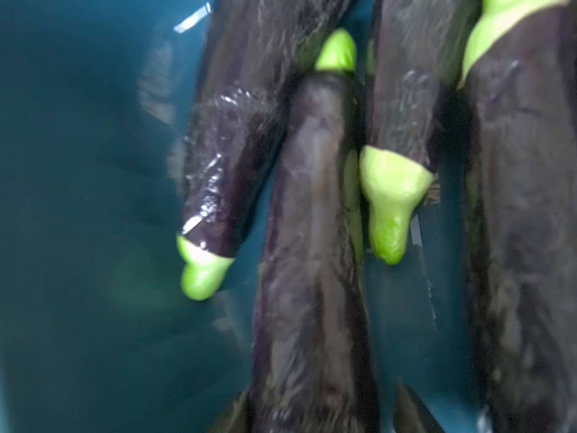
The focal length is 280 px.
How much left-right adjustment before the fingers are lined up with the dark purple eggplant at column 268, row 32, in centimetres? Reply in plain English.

I need to move sideways to line up with the dark purple eggplant at column 268, row 32, and the move is 1.7 cm to the left.

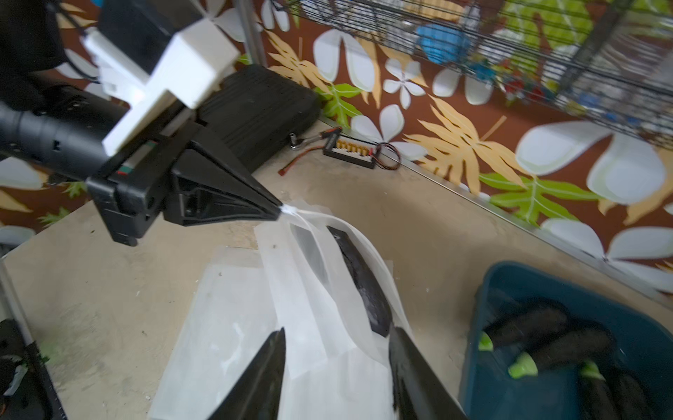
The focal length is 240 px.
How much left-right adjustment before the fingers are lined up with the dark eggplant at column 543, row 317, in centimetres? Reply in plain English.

I need to move sideways to line up with the dark eggplant at column 543, row 317, and the move is 31.4 cm to the right.

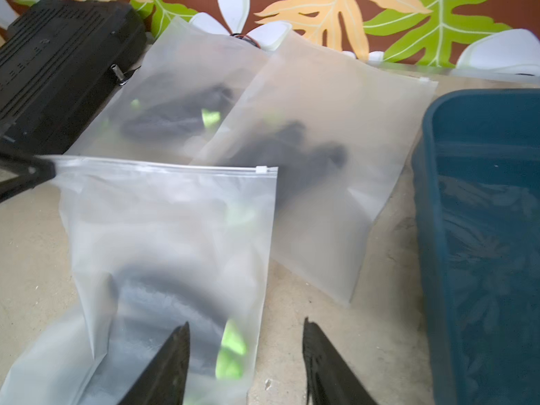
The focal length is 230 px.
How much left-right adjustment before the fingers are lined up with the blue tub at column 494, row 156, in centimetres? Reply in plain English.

I need to move sideways to line up with the blue tub, and the move is 30.4 cm to the right.

